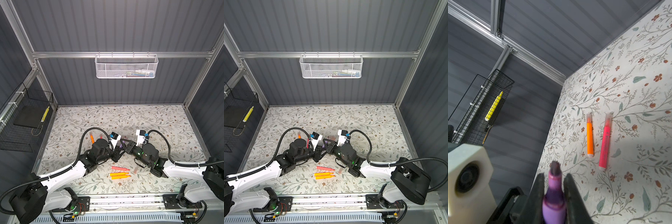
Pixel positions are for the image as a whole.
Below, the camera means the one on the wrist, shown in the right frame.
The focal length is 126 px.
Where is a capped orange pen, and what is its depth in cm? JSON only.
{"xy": [589, 139], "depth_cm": 35.5}
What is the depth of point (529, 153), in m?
0.655
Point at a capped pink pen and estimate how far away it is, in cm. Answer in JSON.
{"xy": [605, 143], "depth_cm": 30.3}
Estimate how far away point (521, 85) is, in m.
0.713
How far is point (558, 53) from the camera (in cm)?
68.7
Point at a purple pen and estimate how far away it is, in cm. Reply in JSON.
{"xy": [554, 205], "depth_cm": 6.5}
